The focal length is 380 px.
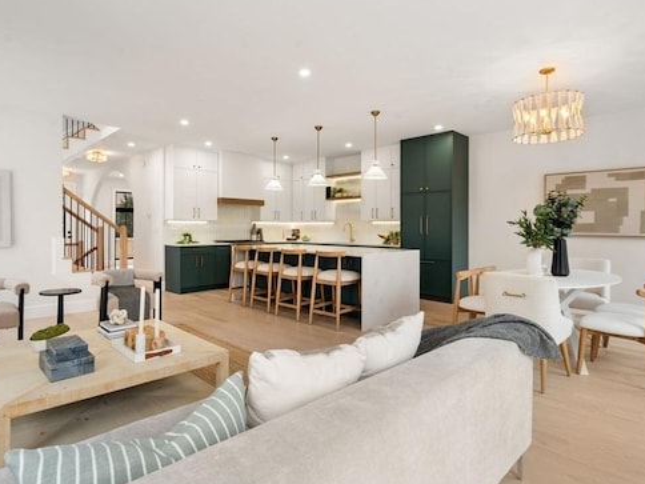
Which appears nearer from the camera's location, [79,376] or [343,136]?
[79,376]

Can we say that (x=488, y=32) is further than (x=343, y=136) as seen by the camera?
No

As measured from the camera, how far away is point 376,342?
1.48 meters

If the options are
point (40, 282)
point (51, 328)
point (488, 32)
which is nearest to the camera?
point (51, 328)

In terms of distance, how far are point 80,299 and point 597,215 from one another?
702 cm

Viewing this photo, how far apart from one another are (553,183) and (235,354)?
484 cm

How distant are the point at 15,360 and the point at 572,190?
6.18m

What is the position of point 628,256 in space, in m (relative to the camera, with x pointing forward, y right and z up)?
(5.02, 3.86, -0.17)

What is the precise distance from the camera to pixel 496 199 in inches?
237

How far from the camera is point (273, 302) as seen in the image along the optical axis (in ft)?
18.4

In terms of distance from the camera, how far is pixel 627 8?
2.54 m

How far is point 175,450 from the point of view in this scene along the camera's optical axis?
864 mm

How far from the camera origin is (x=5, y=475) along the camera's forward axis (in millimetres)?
1013

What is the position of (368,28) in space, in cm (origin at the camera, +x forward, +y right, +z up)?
(271, 33, 156)

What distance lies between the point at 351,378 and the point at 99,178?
10019 mm

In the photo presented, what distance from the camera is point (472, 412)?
1346 millimetres

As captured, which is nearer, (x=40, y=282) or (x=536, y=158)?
(x=40, y=282)

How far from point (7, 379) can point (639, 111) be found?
6681 millimetres

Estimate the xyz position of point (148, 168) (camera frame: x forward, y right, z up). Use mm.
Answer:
(6994, -3338, 1408)

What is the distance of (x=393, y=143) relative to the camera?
6.56 metres

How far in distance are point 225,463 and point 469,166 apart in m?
6.31

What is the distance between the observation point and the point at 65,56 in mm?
3021

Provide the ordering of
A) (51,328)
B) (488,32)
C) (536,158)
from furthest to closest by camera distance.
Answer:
(536,158)
(488,32)
(51,328)
